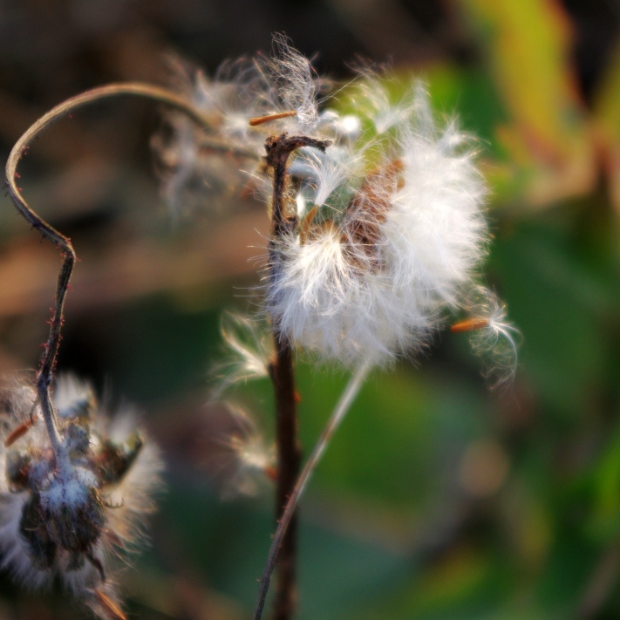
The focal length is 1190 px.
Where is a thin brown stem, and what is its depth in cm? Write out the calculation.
Position in the image: (63, 238)
Endpoints: (57, 460), (105, 85)
Size in pixels = sqrt((105 - 57)^2 + (460 - 85)^2) = 378 px
Actual size: about 2.9 cm
Depth = focal length * actual size / size in pixels = 1190 * 2.9 / 378 = 9.1 cm
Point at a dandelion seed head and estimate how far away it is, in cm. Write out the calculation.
Position in the image: (63, 488)
Endpoints: (57, 384), (102, 616)
Size in pixels = sqrt((102 - 57)^2 + (616 - 384)^2) = 236 px
Actual size: about 2.0 cm
Depth = focal length * actual size / size in pixels = 1190 * 2.0 / 236 = 10.1 cm
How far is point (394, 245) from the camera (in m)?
0.099
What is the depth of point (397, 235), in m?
0.099
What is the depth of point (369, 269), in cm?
9.8
